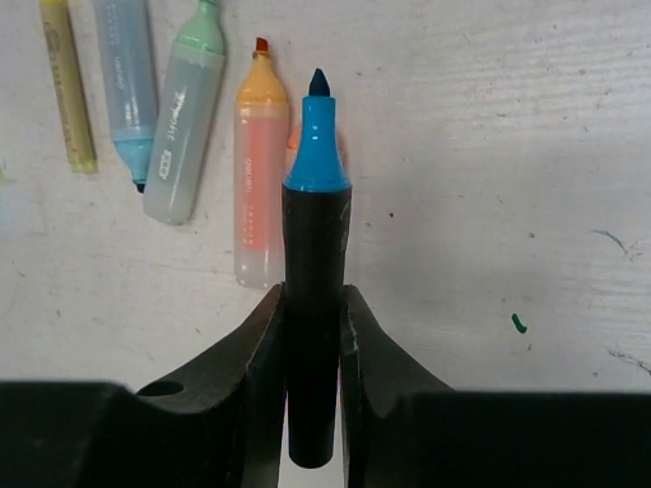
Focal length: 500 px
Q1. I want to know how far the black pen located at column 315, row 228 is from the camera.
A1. 11.6 cm

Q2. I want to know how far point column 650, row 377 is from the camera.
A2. 17.4 cm

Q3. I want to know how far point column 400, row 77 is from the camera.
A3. 18.9 cm

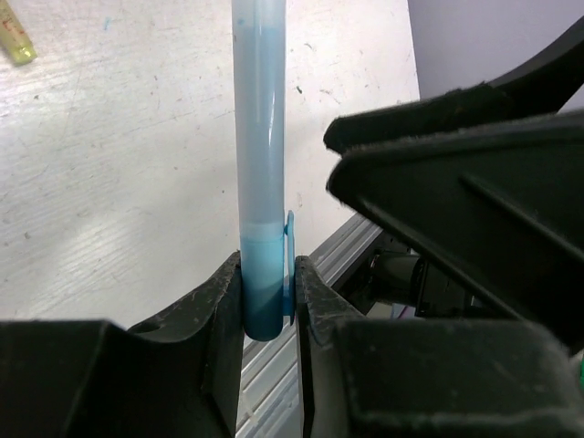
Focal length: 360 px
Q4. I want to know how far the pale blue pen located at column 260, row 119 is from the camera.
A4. 9.8 cm

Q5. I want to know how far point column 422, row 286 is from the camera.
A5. 37.6 cm

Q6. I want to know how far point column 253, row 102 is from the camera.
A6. 9.7 cm

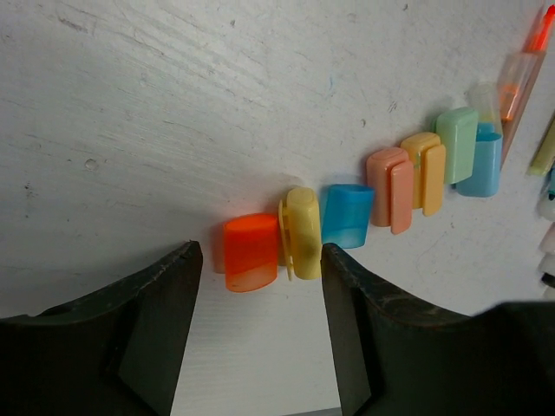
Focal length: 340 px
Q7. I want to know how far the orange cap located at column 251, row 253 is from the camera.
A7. 15.0 cm

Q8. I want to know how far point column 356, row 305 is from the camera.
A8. 8.3 cm

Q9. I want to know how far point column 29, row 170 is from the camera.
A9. 11.3 cm

